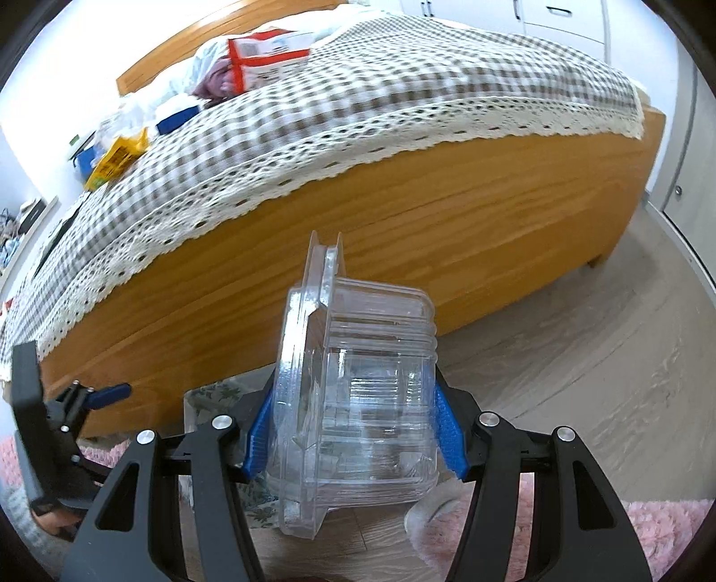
What distance separates the spot at pixel (297, 376) from the camera (centimetres)? -> 8.9 cm
Is the spot at pixel (541, 156) nearer than 33 cm to the camera or not? Answer yes or no. -> Yes
Based on this photo, what's the distance between the spot at pixel (465, 442) and the spot at pixel (414, 174) (centimetres)? -> 18.8 cm
Find the distance between the spot at pixel (465, 442) and the camera. (Unit: centimetres) -> 6.9 cm
Check whether the distance from the camera to the spot at pixel (399, 203) is below 50 cm. Answer yes or no. -> Yes
What's the distance from my viewpoint to the spot at pixel (414, 174) (centimetres)? -> 19.6 cm
